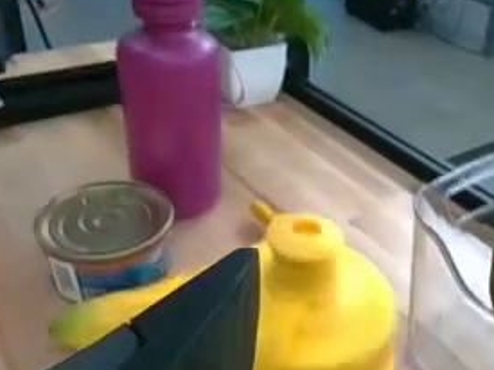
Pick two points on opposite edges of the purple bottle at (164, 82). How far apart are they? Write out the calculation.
Real span ~ 6.8 cm
Edges: (120, 84), (218, 80)
Apparent span = sqrt((218 - 120)**2 + (84 - 80)**2) = 98 px
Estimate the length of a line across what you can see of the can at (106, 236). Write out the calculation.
Real span ~ 7.9 cm
Edges: (43, 252), (172, 220)
Apparent span = sqrt((172 - 43)**2 + (252 - 220)**2) = 133 px
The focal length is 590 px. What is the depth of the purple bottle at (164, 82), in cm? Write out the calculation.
Depth = focal length * real span / apparent span = 590 * 6.8 / 98 = 40.9 cm
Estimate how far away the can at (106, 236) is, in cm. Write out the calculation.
Depth = focal length * real span / apparent span = 590 * 7.9 / 133 = 35.0 cm
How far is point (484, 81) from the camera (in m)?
3.01
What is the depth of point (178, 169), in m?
0.43
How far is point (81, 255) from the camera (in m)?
0.35
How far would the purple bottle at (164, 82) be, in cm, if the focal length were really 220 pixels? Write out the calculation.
Depth = focal length * real span / apparent span = 220 * 6.8 / 98 = 15.3 cm
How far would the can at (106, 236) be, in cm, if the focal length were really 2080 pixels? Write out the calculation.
Depth = focal length * real span / apparent span = 2080 * 7.9 / 133 = 123.5 cm
